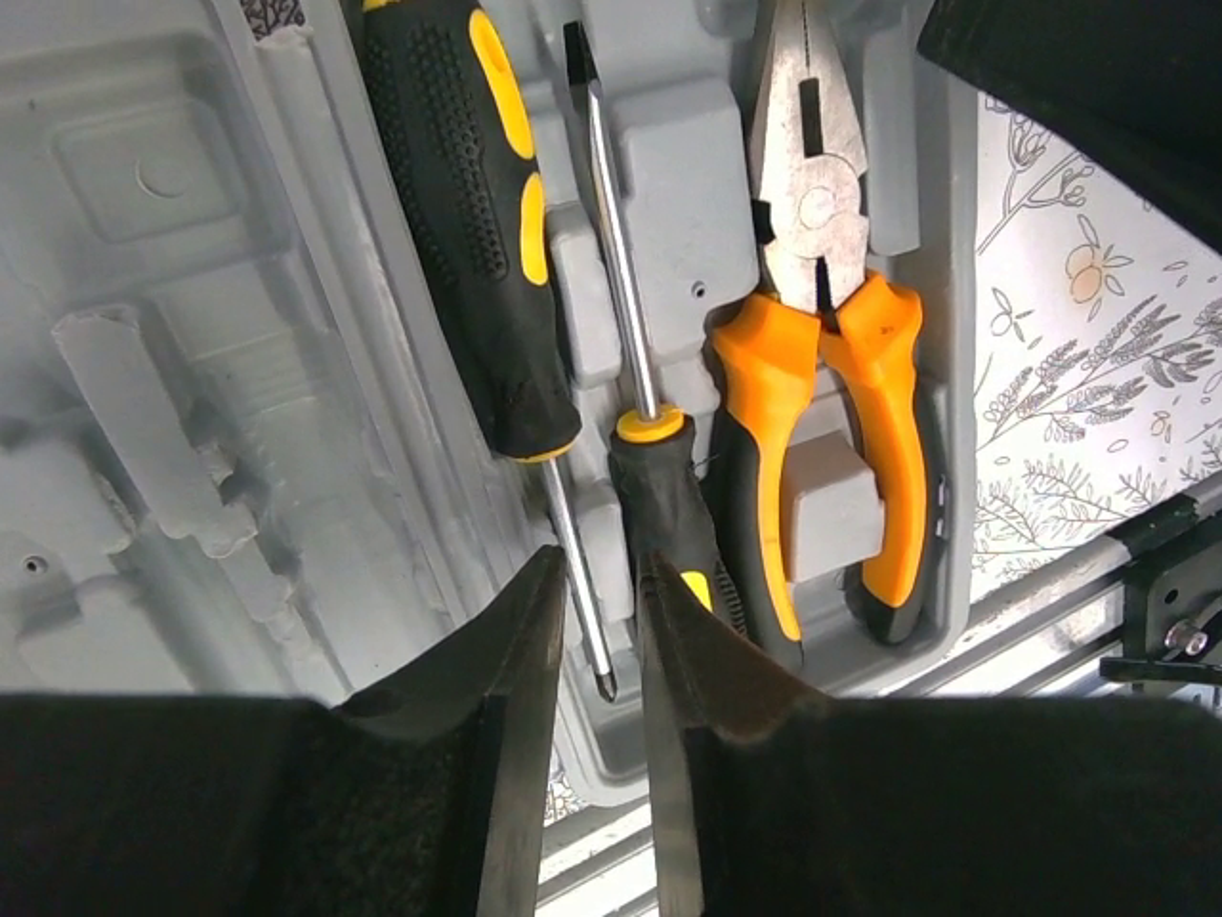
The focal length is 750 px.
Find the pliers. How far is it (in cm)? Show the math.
Location: (816, 306)
Edges: (712, 335), (919, 332)
Size in pixels = sqrt((919 - 712)^2 + (335 - 332)^2) = 207 px
Physical size: about 4.5 cm
Depth = focal length * physical size / size in pixels = 750 * 4.5 / 207 = 16.3 cm
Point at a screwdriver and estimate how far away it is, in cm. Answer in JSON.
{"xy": [443, 90], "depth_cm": 11.3}
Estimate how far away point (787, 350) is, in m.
0.153
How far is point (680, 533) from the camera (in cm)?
16.3
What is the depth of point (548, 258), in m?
0.139
